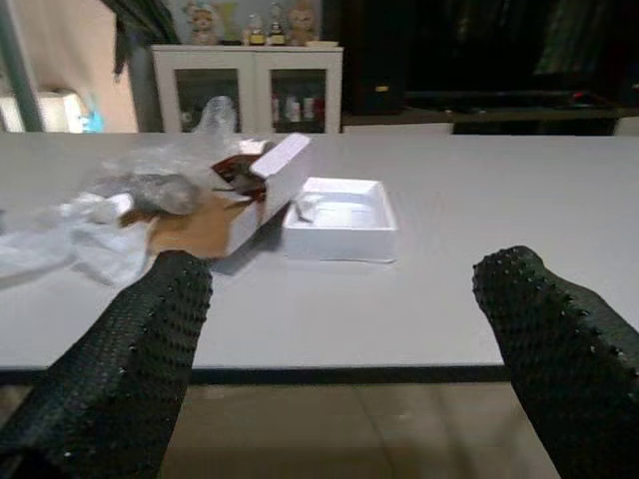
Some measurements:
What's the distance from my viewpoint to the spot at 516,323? 85 millimeters
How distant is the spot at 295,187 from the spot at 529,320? 292 millimeters
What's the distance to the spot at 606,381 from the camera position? 61 millimeters
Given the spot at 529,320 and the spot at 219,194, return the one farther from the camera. the spot at 219,194
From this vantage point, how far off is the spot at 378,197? 428 millimeters
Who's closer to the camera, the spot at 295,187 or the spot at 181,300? the spot at 181,300
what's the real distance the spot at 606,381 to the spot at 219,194 391 millimeters
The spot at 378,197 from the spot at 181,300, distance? 364 millimeters
